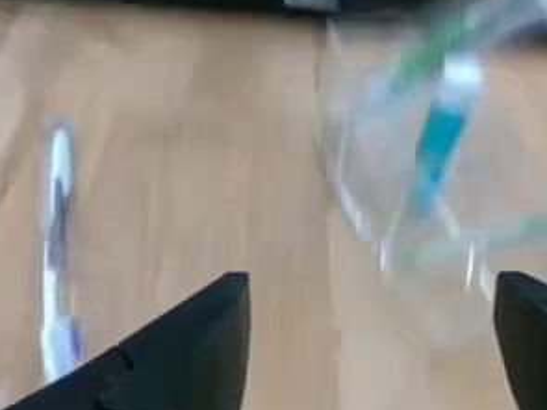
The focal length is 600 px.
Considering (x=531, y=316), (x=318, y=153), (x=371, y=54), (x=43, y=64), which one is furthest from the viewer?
(x=371, y=54)

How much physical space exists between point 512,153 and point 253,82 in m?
0.198

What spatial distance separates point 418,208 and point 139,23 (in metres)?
0.273

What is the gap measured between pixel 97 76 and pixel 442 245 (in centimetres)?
26.8

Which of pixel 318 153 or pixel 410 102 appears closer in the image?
pixel 318 153

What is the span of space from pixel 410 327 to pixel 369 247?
0.055m

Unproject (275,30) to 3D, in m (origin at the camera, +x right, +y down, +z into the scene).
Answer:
(0.002, -0.147, 0.500)

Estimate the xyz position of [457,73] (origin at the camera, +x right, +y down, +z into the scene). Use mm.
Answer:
(99, -71, 313)

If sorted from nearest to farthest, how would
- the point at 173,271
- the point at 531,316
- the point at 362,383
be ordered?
the point at 531,316, the point at 362,383, the point at 173,271

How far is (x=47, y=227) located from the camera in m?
0.341

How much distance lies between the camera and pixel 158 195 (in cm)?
36.4

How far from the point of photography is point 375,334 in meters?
0.311

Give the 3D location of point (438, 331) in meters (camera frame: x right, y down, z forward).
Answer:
(0.089, 0.067, 0.316)

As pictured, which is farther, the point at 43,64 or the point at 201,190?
the point at 43,64

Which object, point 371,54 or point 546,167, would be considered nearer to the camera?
point 546,167

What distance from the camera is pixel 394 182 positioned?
0.391 meters

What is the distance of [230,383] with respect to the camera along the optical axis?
0.090 meters

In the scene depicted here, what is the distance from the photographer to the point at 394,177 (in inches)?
15.51

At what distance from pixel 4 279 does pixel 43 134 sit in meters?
0.113

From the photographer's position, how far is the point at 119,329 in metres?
0.302

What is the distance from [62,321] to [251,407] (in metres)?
0.102

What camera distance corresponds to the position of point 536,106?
466mm

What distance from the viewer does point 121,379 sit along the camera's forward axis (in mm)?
67
